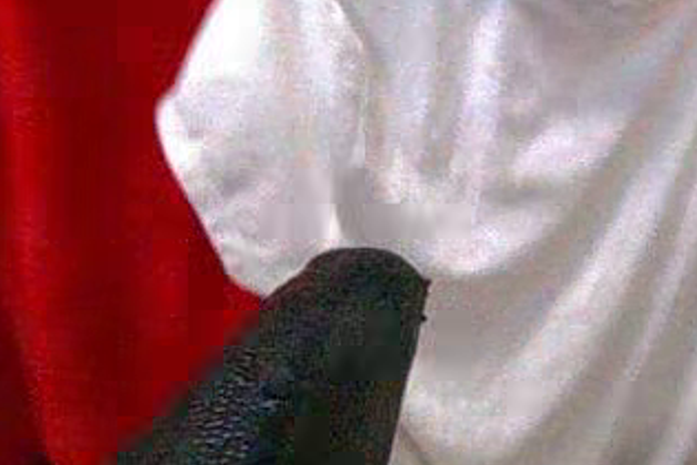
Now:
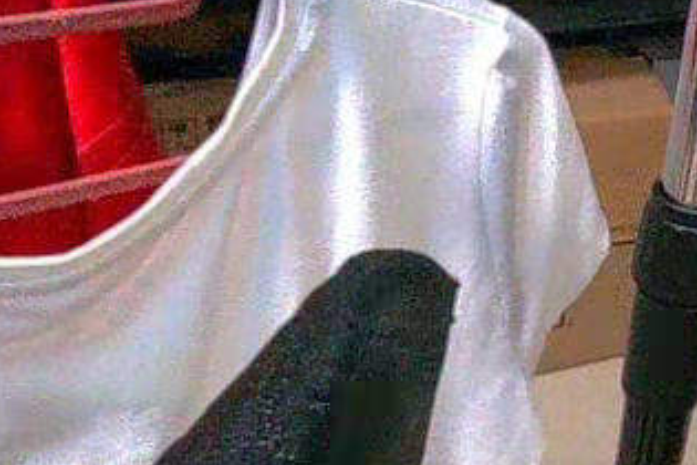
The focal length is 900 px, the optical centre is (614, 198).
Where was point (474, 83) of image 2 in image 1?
out of view
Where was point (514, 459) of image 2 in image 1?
out of view
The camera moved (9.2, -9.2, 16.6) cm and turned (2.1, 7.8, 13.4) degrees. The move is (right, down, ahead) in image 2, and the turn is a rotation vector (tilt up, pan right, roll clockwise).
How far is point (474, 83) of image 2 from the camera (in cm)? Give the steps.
Same point in image 1: out of view, so can't triangulate
Depth by eye ~ 35.4 cm
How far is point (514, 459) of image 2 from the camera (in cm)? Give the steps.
Same point in image 1: out of view, so can't triangulate
Depth by eye ~ 44.7 cm
